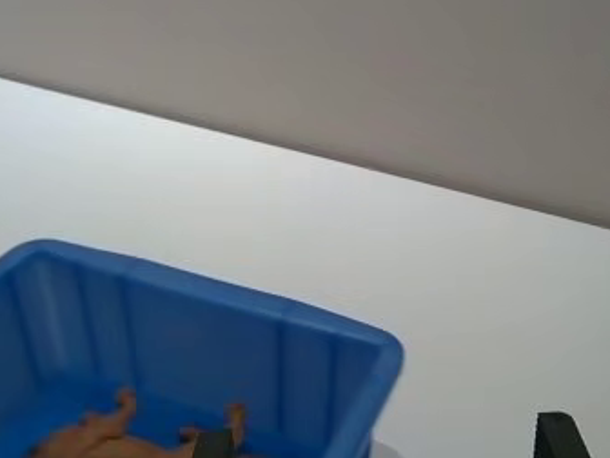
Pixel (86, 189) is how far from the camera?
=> 0.502 m
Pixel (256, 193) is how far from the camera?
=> 0.504 m
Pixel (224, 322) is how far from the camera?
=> 0.299 m
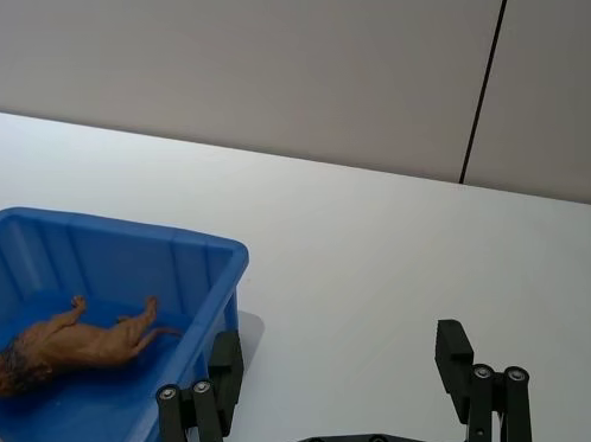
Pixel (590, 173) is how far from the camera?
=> 0.465 m
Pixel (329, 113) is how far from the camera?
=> 0.514 m
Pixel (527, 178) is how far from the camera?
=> 0.488 m
